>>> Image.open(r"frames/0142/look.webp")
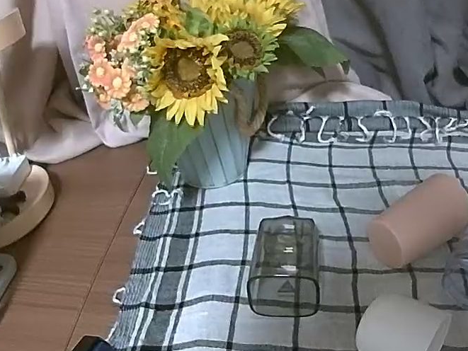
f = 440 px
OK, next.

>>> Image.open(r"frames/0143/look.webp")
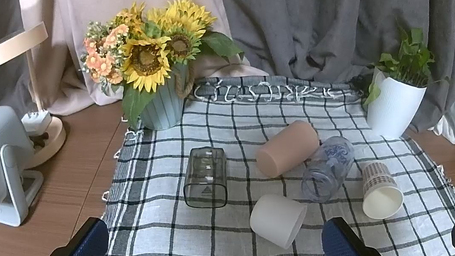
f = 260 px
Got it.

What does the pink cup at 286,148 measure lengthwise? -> 0.128 m
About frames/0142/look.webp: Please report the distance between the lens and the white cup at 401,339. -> 0.326 m
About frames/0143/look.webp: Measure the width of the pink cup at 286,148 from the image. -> 0.070 m
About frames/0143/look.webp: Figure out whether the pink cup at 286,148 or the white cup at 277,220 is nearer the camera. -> the white cup
